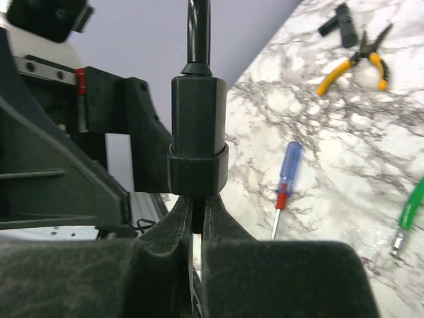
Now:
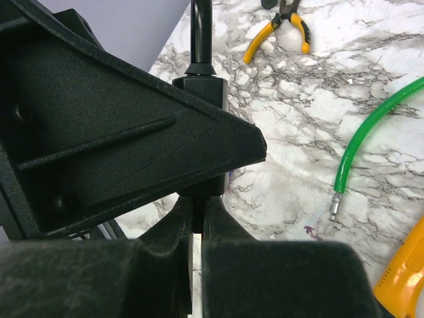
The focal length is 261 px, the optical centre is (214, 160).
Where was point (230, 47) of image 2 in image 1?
[305, 80]
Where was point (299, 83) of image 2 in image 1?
[372, 117]
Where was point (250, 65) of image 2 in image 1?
[323, 98]
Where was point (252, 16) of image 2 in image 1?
[330, 54]
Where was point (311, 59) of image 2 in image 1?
[387, 96]
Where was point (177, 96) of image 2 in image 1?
moved
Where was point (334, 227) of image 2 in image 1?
[394, 263]
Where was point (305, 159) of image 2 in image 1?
[369, 190]
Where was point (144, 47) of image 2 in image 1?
[224, 74]
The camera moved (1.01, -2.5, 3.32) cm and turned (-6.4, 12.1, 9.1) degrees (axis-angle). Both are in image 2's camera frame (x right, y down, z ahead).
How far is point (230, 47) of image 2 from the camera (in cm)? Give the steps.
In image 1: (305, 80)
Lens distortion: small
Without the rotation = (305, 80) rotated by (6.4, -12.1, -9.1) degrees = (234, 42)
Shift in y = 42 - 47 = -5 px, too small to triangulate
Depth ≈ 49.0 cm
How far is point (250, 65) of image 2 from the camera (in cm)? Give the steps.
In image 1: (323, 98)
Lens distortion: small
Without the rotation = (323, 98) rotated by (6.4, -12.1, -9.1) degrees = (253, 59)
Shift in y = 59 - 65 = -6 px, too small to triangulate
Depth ≈ 44.4 cm
